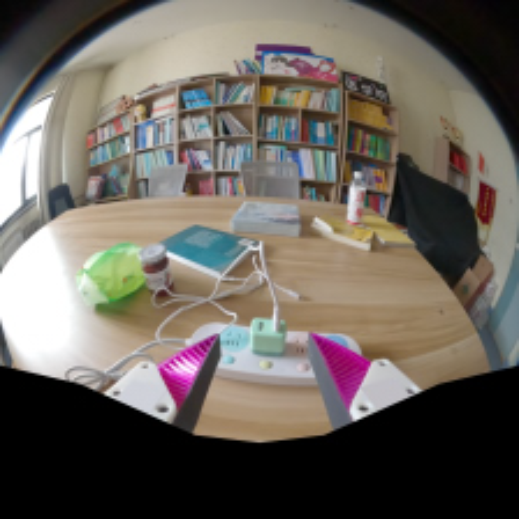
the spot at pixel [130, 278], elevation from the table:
0.03 metres
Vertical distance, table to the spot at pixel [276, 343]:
0.06 metres
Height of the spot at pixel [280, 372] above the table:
0.03 metres
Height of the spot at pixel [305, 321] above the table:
0.00 metres
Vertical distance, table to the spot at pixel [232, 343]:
0.03 metres
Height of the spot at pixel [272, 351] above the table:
0.04 metres
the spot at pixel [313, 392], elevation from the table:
0.00 metres
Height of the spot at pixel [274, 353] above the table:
0.04 metres
